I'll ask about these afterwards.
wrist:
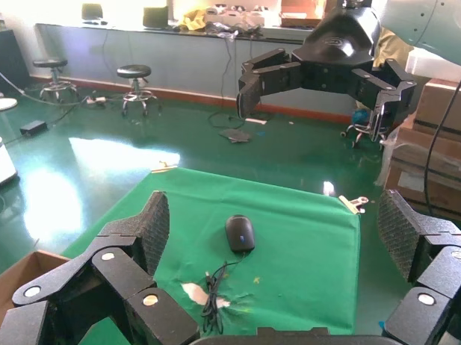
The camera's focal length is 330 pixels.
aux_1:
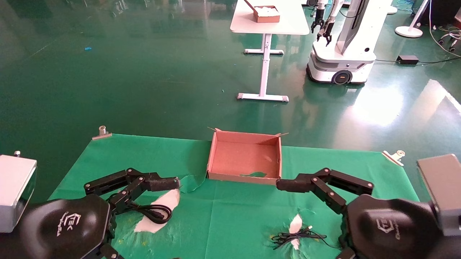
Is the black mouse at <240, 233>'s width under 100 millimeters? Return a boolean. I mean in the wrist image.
true
